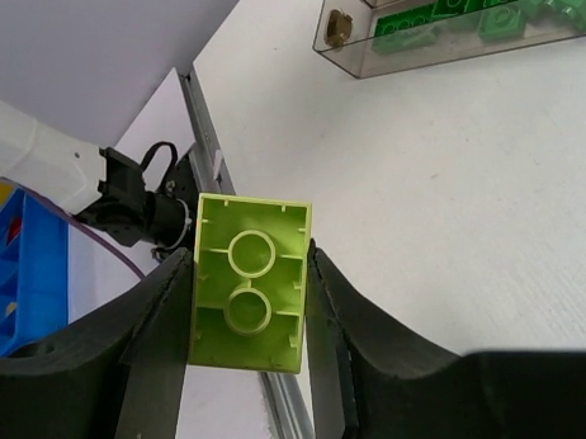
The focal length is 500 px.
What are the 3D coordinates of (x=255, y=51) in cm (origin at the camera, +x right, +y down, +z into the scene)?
(-5.0, -22.2, 64.6)

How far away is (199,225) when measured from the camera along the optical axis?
0.456ft

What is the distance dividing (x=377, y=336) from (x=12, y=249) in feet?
3.52

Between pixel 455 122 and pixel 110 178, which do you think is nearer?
pixel 455 122

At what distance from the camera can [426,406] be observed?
44 millimetres

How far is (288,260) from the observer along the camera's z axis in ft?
0.46

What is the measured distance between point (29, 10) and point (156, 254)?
0.39 meters

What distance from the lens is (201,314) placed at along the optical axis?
139 mm

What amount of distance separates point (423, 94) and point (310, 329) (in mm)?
354

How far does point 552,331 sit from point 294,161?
0.978 ft

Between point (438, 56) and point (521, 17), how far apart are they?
0.266 feet

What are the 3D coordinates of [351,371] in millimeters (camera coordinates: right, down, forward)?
(7, 19, 64)

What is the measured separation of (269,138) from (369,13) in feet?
0.57

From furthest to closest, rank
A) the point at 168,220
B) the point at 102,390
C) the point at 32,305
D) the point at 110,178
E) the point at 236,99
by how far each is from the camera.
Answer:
the point at 32,305 > the point at 236,99 > the point at 168,220 > the point at 110,178 > the point at 102,390

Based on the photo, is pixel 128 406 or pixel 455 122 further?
pixel 455 122

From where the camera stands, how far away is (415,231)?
405 millimetres

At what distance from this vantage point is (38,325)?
810 mm

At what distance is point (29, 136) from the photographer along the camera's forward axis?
1.475 ft

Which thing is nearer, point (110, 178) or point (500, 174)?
point (500, 174)

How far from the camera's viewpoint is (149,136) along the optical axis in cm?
79.3

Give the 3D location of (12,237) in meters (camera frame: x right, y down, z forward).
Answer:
(-0.586, 0.039, 1.008)

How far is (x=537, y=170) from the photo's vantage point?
13.71 inches

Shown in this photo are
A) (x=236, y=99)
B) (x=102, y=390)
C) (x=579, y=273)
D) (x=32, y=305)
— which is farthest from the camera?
(x=32, y=305)
